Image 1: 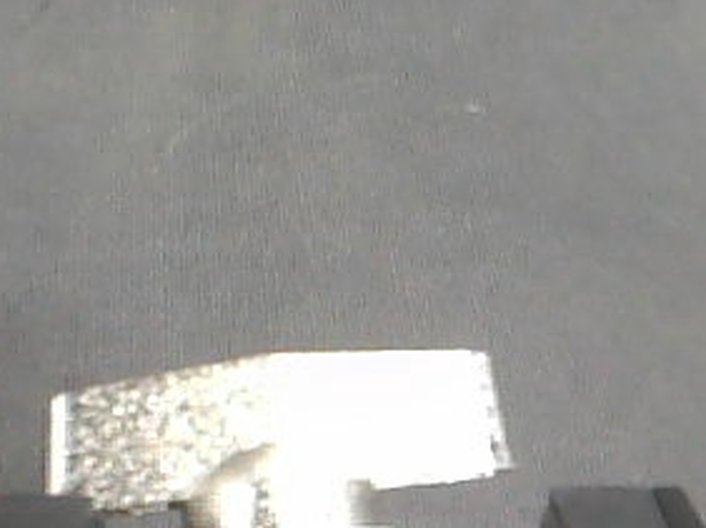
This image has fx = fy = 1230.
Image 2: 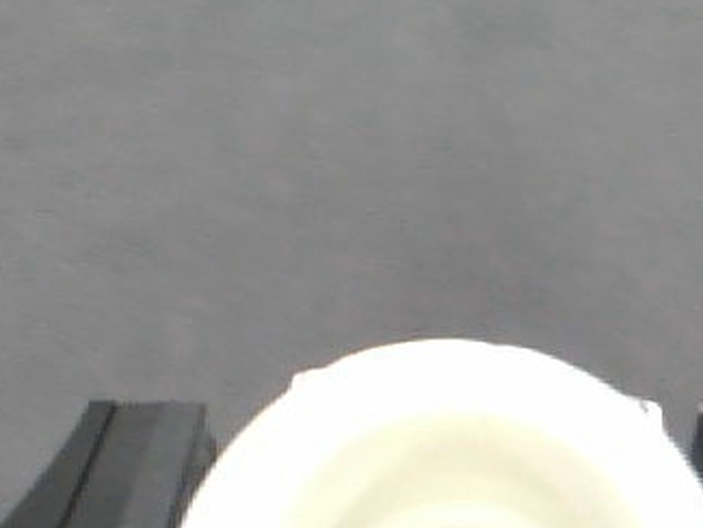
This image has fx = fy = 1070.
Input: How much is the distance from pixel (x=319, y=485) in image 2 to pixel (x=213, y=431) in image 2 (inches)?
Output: 16 inches
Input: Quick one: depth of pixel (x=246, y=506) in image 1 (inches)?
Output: 6 inches
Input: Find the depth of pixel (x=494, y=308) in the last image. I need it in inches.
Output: 20 inches
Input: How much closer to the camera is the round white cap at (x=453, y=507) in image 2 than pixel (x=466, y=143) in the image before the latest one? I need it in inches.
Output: 20 inches
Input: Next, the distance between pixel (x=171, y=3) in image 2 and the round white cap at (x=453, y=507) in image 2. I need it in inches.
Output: 24 inches
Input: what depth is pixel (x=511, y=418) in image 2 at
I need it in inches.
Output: 4 inches
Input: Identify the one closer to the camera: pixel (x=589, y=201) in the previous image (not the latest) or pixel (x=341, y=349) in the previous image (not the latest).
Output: pixel (x=341, y=349) in the previous image (not the latest)
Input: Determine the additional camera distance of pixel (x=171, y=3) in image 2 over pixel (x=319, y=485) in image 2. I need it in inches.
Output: 23 inches
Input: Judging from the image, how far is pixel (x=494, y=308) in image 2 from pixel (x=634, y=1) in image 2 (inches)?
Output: 10 inches
